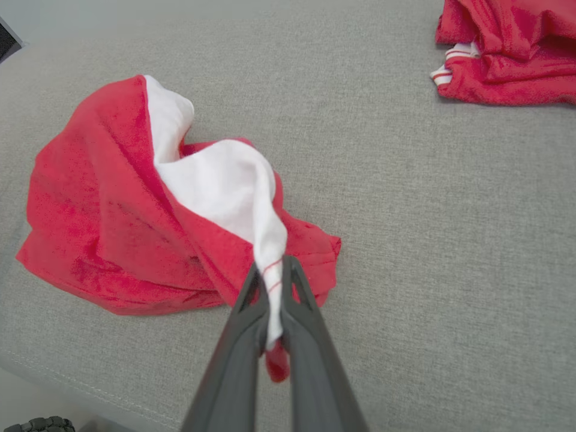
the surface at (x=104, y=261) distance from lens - 0.169 meters.
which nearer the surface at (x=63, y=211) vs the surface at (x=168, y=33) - The surface at (x=63, y=211).
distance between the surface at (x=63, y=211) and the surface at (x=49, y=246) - 0.023 meters.
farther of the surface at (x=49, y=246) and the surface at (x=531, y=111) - The surface at (x=531, y=111).
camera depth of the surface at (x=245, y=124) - 0.259 meters.
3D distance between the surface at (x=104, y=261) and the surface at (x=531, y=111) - 0.306 meters.
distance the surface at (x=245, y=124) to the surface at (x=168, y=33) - 0.237 meters.
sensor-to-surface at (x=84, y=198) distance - 0.169 meters.
